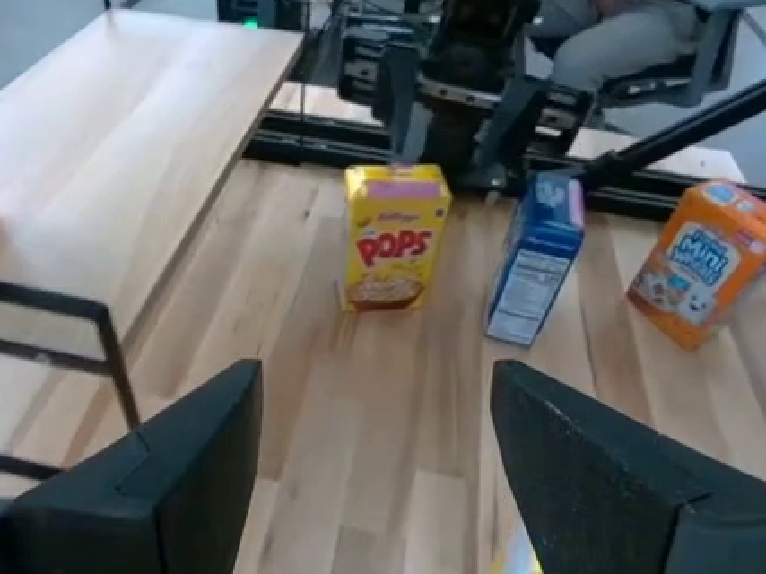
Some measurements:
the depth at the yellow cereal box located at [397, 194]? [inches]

~16.6 in

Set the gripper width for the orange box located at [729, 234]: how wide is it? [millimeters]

~76 mm

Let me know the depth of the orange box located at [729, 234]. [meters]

~0.436 m

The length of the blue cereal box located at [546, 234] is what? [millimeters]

~139 mm

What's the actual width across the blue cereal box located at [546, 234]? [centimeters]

~4.7 cm

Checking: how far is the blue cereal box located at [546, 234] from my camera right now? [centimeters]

~40.7 cm

